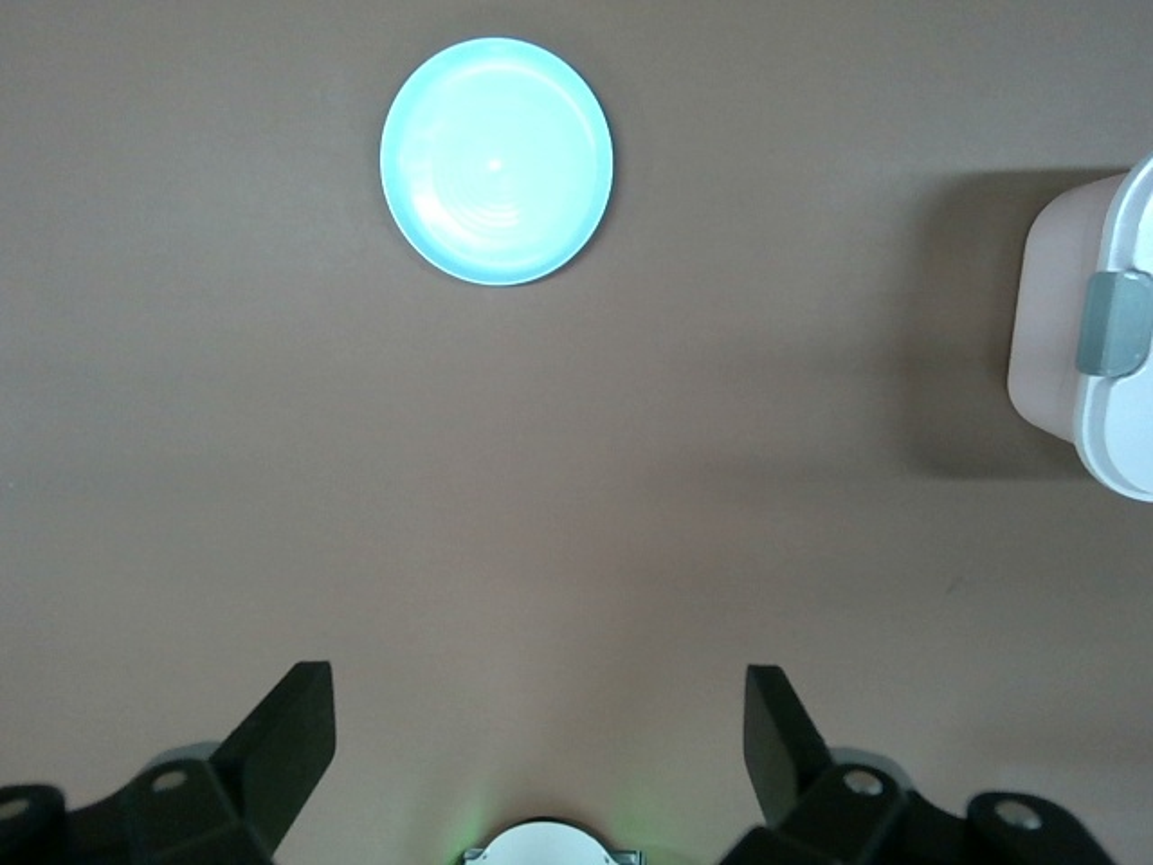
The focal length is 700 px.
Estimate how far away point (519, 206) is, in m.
0.56
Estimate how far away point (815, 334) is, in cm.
58.9
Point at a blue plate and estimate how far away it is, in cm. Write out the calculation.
Position in the image: (494, 145)
Endpoints: (496, 38), (496, 283)
Span in the image = 283 − 38 = 245 px
Physical span ≈ 18.4 cm
Distance from the camera = focal length × physical span ÷ span in the image = 700 × 18.4 ÷ 245 = 52.6 cm
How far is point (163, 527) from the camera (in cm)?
64.8
